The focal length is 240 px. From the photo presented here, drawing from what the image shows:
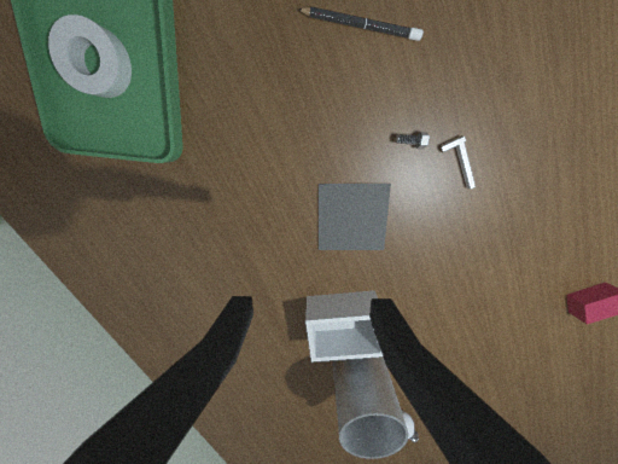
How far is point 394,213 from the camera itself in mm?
301

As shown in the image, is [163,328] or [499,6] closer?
[499,6]

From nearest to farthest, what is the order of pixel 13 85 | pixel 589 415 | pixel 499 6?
pixel 499 6 < pixel 13 85 < pixel 589 415

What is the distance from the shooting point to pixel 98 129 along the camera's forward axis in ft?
0.889

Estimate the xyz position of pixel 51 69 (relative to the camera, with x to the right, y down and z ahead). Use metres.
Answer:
(-0.272, -0.171, 0.252)

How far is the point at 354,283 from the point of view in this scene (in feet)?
1.100

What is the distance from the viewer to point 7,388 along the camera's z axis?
1.054 ft

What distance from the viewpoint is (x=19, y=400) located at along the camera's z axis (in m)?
0.327

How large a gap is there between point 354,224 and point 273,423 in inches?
15.82

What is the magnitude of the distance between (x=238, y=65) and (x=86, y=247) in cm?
30.8

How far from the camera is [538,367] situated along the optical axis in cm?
38.1

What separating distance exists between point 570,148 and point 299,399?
1.695ft

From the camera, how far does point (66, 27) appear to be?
0.224 meters

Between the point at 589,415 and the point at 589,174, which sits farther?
the point at 589,415

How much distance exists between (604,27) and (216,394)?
2.242ft

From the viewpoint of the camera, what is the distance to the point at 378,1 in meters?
0.231

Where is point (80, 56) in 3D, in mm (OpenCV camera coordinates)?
(-233, -179, 244)
